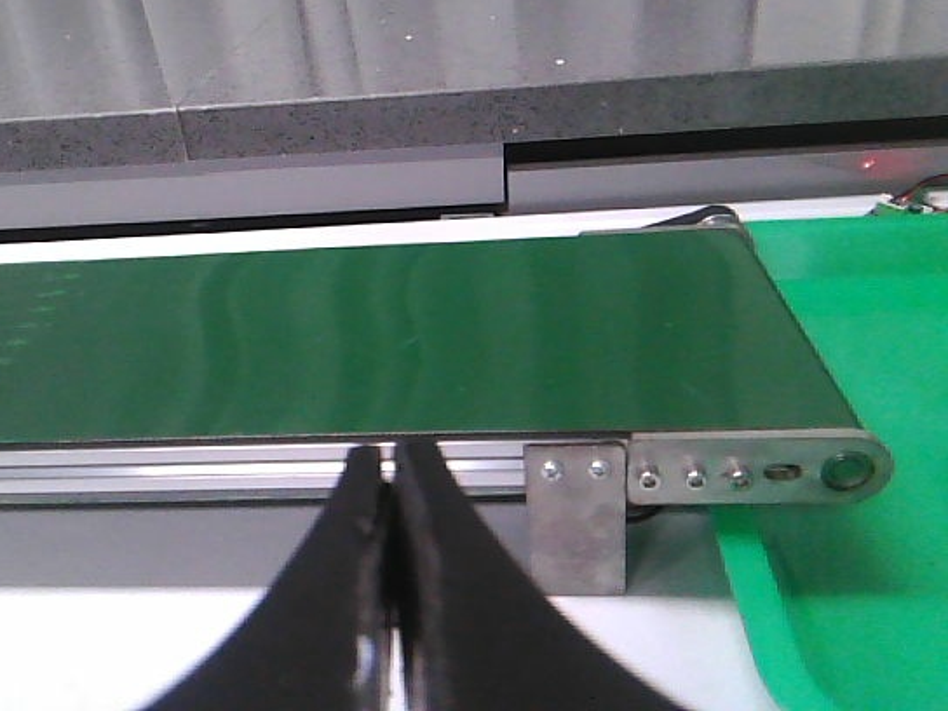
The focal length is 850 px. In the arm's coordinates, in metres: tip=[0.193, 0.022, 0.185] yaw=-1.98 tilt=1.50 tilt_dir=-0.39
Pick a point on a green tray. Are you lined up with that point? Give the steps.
Green tray: at (840, 588)
Spot straight below the gripper: below the image
Offset right in the image ≈ 0.130 m
Offset up in the image ≈ 0.134 m
Image right, in the arm's axes = (cos(yaw), sin(yaw)) = (cos(-1.98), sin(-1.98)) = (-0.398, -0.917)
Image up, in the arm's axes = (-sin(yaw), cos(yaw)) = (0.917, -0.398)
Move = offset right × image right + offset up × image up = 0.130 × (-0.398, -0.917) + 0.134 × (0.917, -0.398) = (0.071, -0.173) m
New position = tip + move = (0.193, 0.022) + (0.071, -0.173) = (0.264, -0.151) m
Length of the move = √(0.071² + (-0.173)²) = 0.187 m
Lined up (within 0.02 m)? 0.187 ≥ 0.02, so no
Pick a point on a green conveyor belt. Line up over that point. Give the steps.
Green conveyor belt: at (663, 328)
Spot straight below the gripper: below the image
Offset right in the image ≈ 0.093 m
Offset up in the image ≈ 0.207 m
Image right, in the arm's axes = (cos(yaw), sin(yaw)) = (cos(-1.98), sin(-1.98)) = (-0.398, -0.917)
Image up, in the arm's axes = (-sin(yaw), cos(yaw)) = (0.917, -0.398)
Move = offset right × image right + offset up × image up = 0.093 × (-0.398, -0.917) + 0.207 × (0.917, -0.398) = (0.153, -0.168) m
New position = tip + move = (0.193, 0.022) + (0.153, -0.168) = (0.346, -0.146) m
Length of the move = √(0.153² + (-0.168)²) = 0.227 m
Lined up to begin with (within 0.02 m)? 0.227 ≥ 0.02, so no
